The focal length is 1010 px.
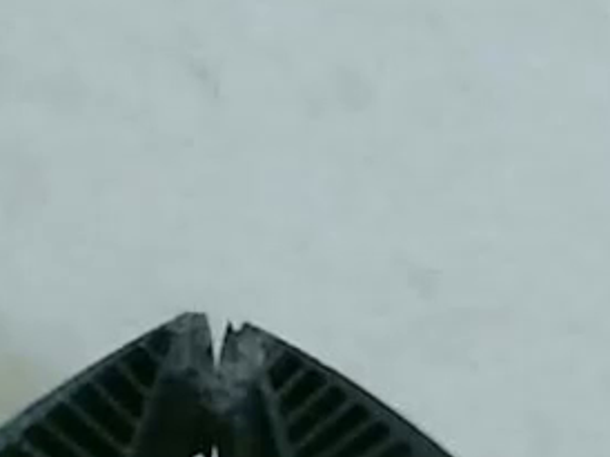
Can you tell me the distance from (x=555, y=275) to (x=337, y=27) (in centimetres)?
7.6

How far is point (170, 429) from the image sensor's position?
0.120 meters

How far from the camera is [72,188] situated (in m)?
0.212

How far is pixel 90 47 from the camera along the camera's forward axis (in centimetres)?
21.9

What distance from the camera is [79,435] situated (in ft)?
0.368

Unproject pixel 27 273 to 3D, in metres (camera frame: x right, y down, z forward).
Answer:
(-0.057, 0.009, 0.207)

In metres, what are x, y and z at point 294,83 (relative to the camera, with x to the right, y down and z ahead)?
(-0.002, -0.033, 0.229)

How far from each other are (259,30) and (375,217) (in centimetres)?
5.0

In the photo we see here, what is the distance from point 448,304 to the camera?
8.95 inches

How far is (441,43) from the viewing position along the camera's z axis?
23.9 cm

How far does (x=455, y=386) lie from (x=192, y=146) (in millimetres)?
78

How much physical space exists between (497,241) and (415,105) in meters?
0.036

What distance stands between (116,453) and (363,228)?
123 millimetres

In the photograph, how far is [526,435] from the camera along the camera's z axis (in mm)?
226

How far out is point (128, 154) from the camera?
0.216 metres

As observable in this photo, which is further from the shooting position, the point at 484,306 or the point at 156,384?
the point at 484,306

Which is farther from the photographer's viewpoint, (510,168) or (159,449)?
(510,168)

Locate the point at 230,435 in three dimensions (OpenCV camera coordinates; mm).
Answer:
(-9, 25, 123)

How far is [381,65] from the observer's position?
235mm

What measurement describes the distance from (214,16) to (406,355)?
8.7 centimetres
